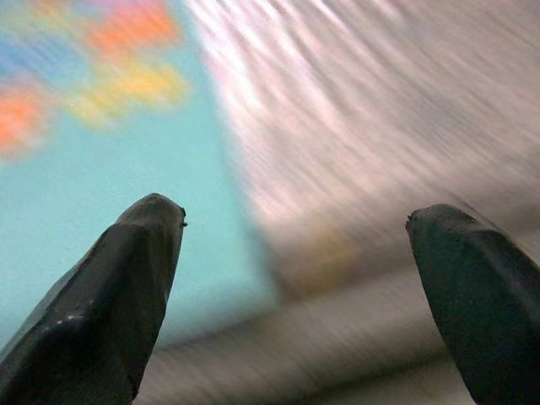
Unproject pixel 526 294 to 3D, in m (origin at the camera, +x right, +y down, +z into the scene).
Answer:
(0.045, 0.017, 0.060)

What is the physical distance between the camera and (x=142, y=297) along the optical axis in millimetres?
71

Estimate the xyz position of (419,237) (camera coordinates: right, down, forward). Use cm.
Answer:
(4.2, 1.1, 9.6)

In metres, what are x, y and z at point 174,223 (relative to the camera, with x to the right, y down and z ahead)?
(-0.026, 0.007, 0.093)

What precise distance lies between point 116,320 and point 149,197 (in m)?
0.04

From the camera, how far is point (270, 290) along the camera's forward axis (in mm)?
212

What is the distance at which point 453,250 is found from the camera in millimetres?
78

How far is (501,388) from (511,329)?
0.01 metres

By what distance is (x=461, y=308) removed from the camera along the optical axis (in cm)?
7.6

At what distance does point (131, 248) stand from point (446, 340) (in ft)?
0.25

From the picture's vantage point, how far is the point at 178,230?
0.323ft

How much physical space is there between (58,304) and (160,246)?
0.03 meters

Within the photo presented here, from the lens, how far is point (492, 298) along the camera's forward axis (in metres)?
0.07

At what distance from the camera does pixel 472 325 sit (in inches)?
2.86

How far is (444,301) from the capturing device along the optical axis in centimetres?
8.4

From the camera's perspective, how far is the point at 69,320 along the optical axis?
5.5cm
